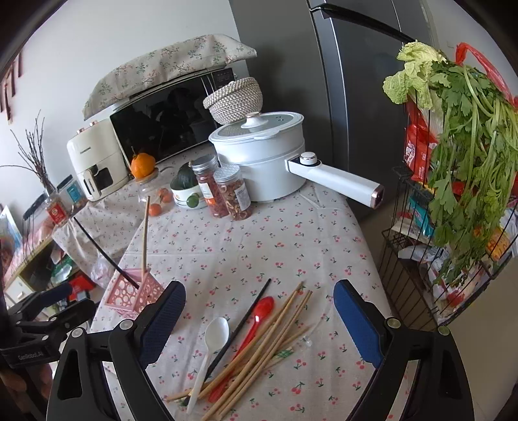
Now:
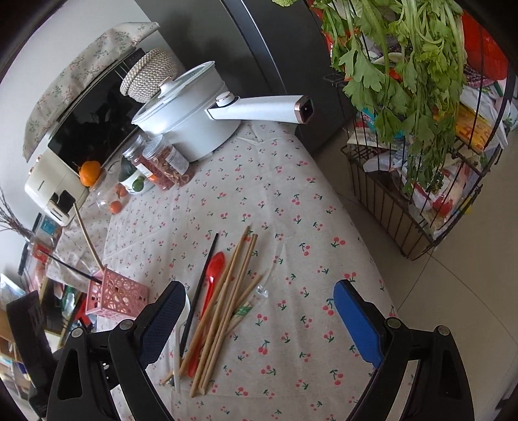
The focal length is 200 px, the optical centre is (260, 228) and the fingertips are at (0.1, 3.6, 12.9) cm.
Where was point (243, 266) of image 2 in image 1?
[294, 316]
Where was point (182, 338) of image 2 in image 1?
[211, 364]
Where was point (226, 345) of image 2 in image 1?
[259, 380]
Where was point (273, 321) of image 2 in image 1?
[311, 367]
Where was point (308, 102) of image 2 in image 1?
[382, 191]
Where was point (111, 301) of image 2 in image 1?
[142, 306]
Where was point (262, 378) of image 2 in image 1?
[289, 414]
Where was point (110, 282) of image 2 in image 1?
[147, 287]
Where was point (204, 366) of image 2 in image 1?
[230, 395]
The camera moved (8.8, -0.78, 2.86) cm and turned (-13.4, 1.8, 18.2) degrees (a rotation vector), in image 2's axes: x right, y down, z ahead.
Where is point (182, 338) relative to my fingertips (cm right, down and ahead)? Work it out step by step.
Same point in image 1: (211, 364)
Lens distortion: too large to triangulate
Depth ~ 23.2 cm
Right of the camera ~ -10.9 cm
Down from the camera ~ 15.4 cm
From the fingertips = (right, down, depth) - fingertips = (-10.9, 15.4, 23.2) - (0.1, 3.6, 12.9) = (-11.0, 11.8, 10.3) cm
Between the fingers? no
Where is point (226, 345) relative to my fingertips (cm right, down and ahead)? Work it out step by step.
Same point in image 1: (259, 380)
Lens distortion: too large to triangulate
Depth ~ 21.6 cm
Right of the camera ~ -4.3 cm
Down from the camera ~ 14.6 cm
From the fingertips = (right, down, depth) - fingertips = (-4.3, 14.6, 21.6) - (0.1, 3.6, 12.9) = (-4.4, 11.0, 8.7) cm
Between the fingers? no
